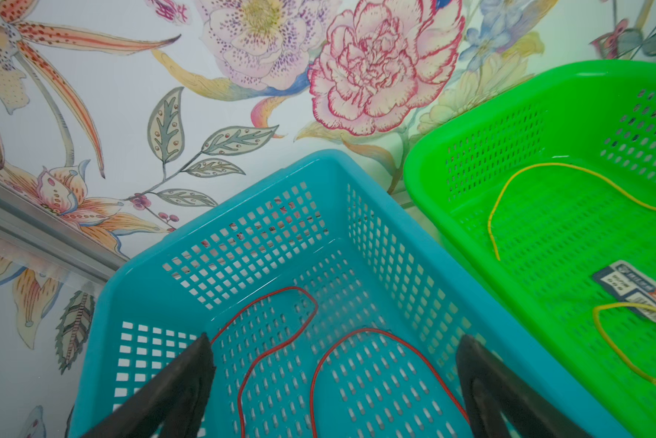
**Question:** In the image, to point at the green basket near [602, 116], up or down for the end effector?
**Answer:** up

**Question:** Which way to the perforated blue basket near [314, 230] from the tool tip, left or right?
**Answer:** left

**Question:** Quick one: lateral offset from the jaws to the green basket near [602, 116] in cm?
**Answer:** right by 28.1

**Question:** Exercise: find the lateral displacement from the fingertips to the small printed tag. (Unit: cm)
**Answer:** right by 24.8

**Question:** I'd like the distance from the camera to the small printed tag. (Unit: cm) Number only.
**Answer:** 21.3

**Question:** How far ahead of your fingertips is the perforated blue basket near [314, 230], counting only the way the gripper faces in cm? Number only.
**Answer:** 19.8

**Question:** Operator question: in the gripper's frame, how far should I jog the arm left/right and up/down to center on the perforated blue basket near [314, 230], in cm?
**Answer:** left by 2.5, down by 7.1

